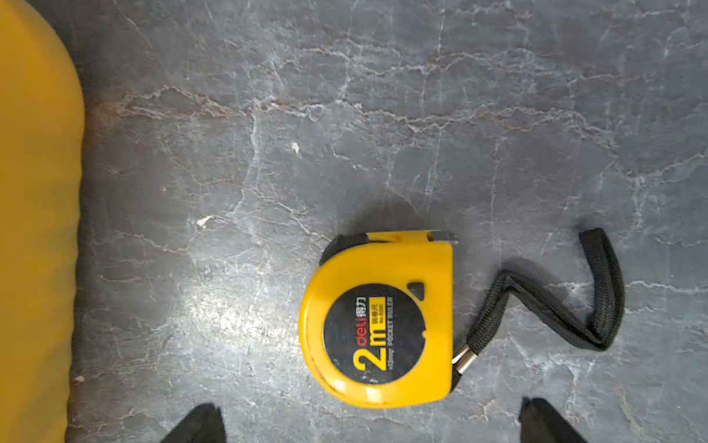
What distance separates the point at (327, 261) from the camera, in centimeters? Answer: 13.5
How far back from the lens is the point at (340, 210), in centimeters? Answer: 15.5
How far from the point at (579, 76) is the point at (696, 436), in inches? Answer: 5.8
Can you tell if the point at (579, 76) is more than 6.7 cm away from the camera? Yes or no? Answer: yes
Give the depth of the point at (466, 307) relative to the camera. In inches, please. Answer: 6.2
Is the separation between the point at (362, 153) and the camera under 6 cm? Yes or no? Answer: no
